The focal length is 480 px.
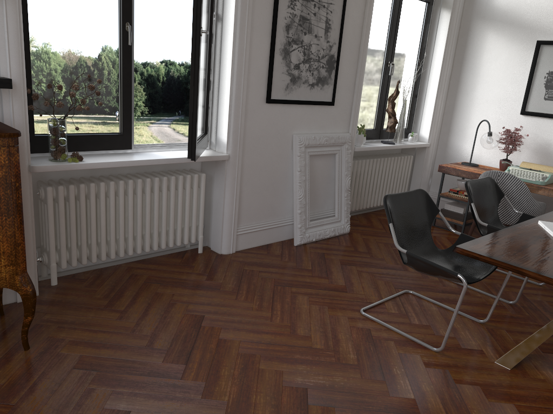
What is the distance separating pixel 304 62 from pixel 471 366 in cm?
285

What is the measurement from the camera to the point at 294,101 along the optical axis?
434cm

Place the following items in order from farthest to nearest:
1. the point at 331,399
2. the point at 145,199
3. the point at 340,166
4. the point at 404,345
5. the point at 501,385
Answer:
1. the point at 340,166
2. the point at 145,199
3. the point at 404,345
4. the point at 501,385
5. the point at 331,399

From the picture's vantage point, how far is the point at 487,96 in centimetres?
583

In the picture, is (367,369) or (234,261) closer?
(367,369)

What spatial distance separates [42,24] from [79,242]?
150cm

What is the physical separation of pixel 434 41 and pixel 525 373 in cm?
444

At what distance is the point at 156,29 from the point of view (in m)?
6.79

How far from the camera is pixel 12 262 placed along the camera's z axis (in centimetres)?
245

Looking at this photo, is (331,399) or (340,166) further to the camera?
(340,166)

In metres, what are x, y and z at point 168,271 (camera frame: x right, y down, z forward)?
(-0.86, 0.44, 3.82)

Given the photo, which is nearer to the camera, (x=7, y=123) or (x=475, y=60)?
(x=7, y=123)

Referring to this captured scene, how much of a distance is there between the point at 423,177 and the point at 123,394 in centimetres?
500

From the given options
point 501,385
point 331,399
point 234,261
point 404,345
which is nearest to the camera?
point 331,399

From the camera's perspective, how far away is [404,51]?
5792mm

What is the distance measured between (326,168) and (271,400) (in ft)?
9.68

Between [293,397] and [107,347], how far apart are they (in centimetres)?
111

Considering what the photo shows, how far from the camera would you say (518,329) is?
3414 mm

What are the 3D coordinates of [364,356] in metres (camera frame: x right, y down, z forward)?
(0.53, 0.84, 2.89)

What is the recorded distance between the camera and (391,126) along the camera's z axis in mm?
5629

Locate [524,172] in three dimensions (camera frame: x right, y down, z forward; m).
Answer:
(2.61, -0.48, 5.04)

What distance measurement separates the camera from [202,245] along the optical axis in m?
4.25

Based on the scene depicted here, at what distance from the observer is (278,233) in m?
4.71
